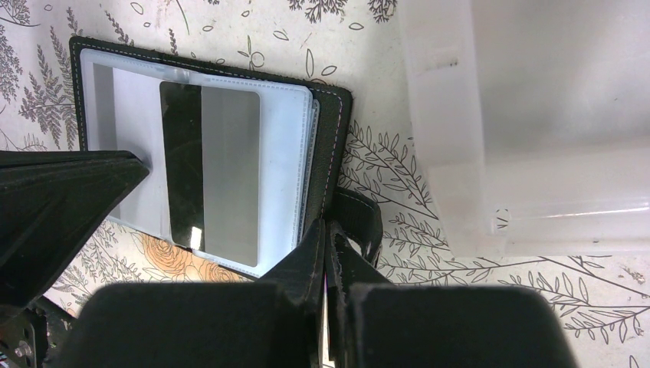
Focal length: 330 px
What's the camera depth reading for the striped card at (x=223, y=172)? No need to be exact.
approximately 156 mm
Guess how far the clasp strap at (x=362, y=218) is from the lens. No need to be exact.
approximately 142 mm
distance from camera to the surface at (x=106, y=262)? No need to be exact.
approximately 225 mm
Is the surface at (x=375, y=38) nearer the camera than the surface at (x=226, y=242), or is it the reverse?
the surface at (x=375, y=38)
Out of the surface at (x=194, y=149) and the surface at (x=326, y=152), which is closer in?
the surface at (x=326, y=152)
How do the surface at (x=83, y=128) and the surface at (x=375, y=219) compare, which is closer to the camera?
the surface at (x=375, y=219)
